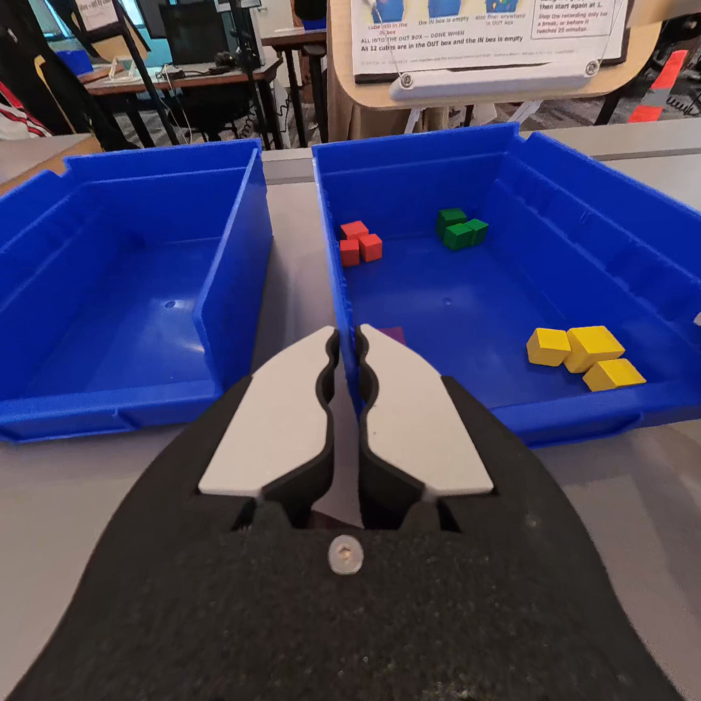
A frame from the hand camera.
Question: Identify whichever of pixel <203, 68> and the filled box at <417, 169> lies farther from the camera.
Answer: pixel <203, 68>

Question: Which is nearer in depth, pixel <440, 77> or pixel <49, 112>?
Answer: pixel <440, 77>

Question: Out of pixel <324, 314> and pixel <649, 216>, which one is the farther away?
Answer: pixel <324, 314>

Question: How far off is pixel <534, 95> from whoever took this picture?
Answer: 32.6 cm

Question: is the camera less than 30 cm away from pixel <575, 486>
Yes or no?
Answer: yes

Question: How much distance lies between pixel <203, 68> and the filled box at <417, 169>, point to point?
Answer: 256.3 cm

